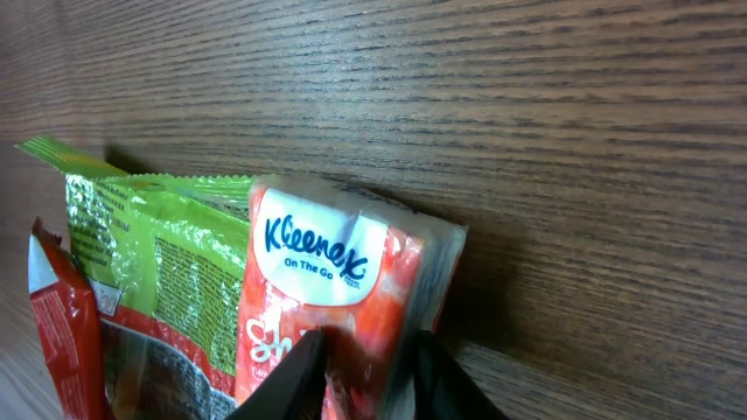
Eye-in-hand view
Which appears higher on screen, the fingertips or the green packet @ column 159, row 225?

the green packet @ column 159, row 225

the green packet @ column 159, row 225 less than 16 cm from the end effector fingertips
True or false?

true

